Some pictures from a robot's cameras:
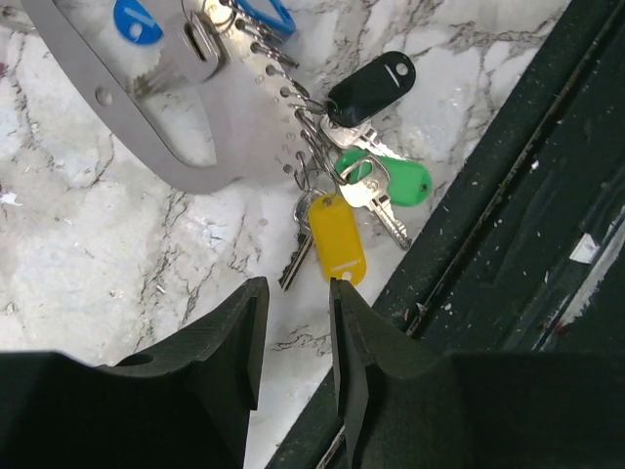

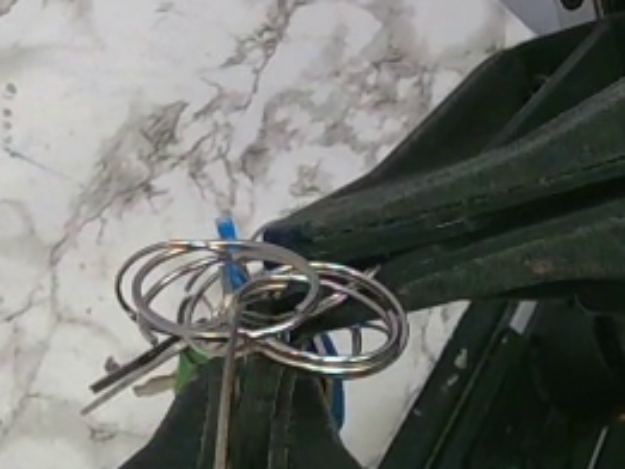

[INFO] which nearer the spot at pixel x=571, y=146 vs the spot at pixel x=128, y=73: spot at pixel x=571, y=146
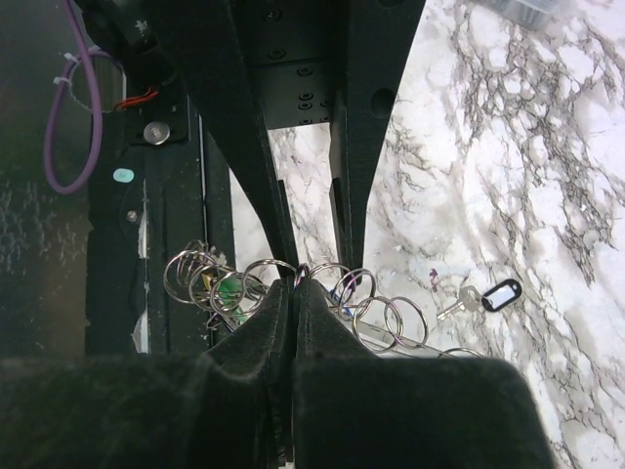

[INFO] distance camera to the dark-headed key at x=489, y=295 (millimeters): 401
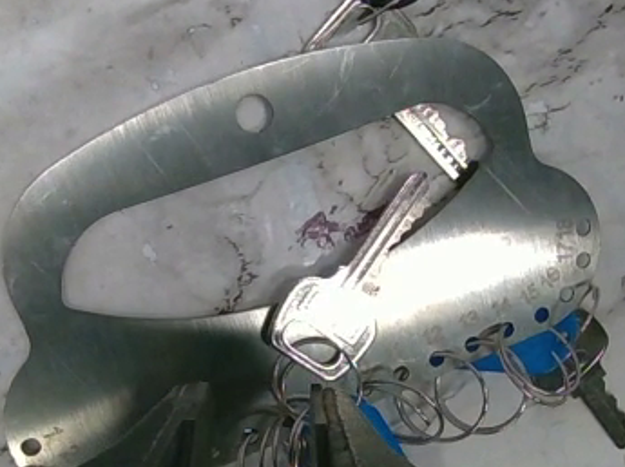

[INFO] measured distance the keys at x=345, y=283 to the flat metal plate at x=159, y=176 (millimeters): 49
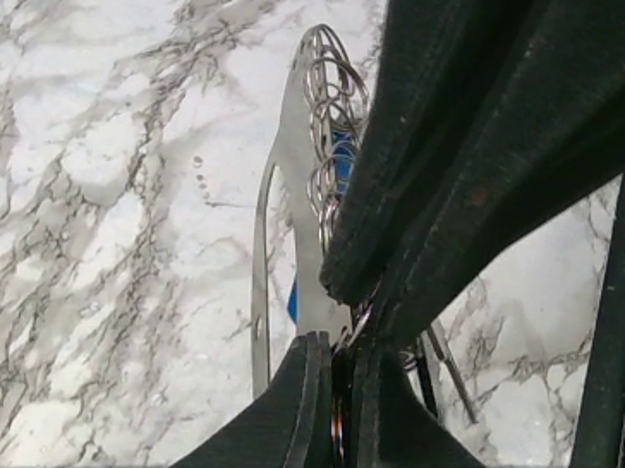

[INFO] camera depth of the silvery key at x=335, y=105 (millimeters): 184
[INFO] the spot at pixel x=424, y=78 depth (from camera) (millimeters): 100
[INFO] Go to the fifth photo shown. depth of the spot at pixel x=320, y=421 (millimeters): 98
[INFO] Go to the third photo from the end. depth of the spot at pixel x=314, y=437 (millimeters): 28
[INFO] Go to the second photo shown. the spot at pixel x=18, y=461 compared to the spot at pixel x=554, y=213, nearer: spot at pixel x=554, y=213
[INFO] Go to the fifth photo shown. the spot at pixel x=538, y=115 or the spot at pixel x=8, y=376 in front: spot at pixel x=538, y=115
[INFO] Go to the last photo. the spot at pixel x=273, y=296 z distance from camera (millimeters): 397
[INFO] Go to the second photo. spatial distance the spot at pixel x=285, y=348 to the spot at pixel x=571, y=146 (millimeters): 53
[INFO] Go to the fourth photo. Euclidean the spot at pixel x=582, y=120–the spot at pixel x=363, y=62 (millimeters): 61
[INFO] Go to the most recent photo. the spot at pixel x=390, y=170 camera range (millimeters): 109
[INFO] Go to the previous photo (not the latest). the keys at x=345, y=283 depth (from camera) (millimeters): 168
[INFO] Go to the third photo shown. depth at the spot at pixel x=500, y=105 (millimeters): 469
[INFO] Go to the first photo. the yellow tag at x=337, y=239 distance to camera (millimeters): 179
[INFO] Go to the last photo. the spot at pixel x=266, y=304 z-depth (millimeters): 385
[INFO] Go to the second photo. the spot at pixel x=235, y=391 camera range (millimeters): 126
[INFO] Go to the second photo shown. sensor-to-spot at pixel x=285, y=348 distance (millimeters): 133
